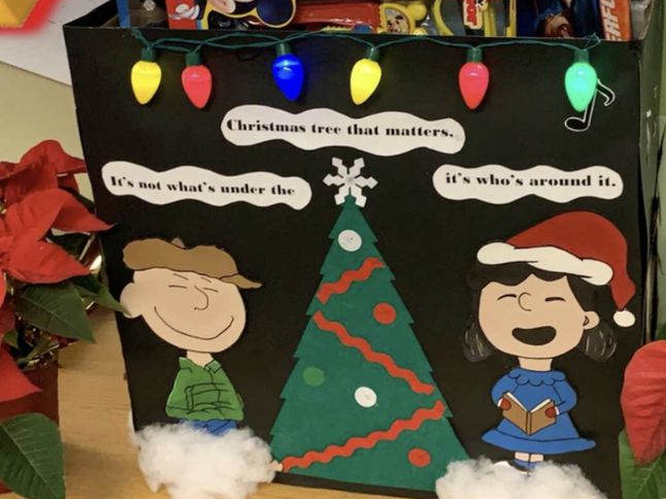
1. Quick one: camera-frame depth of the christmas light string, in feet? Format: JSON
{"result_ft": 6.3}
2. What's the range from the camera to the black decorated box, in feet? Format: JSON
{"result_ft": 6.6}
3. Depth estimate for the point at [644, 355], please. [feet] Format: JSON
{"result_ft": 6.3}
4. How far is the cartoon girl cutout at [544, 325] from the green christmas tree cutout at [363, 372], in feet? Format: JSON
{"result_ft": 0.7}
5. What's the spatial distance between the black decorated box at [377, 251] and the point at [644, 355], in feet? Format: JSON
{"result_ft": 1.0}
